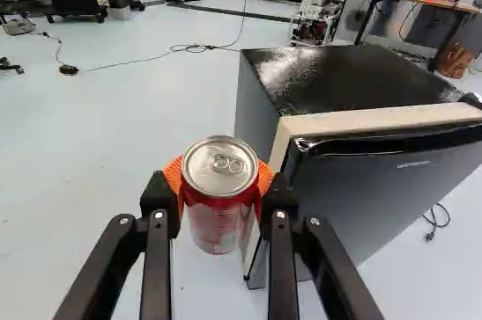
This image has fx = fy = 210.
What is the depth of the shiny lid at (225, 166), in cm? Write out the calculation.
Physical size ≈ 5.9 cm
Opposite edges: (181, 166), (257, 166)
Size in pixels = 257 − 181 = 76 px
Depth = focal length × physical size / size in pixels = 210 × 5.9 / 76 = 16.3 cm
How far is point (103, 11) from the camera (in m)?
3.730
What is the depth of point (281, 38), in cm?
317.3
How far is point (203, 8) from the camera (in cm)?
456.7
